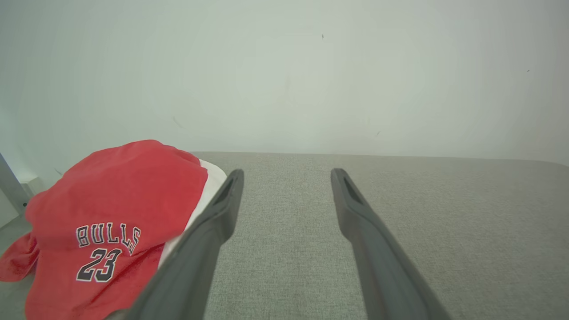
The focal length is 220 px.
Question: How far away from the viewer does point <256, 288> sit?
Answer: about 21.2 cm

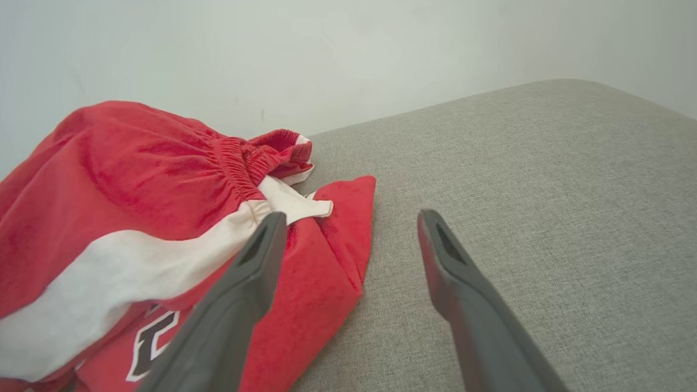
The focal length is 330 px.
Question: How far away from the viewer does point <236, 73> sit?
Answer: about 55.0 cm

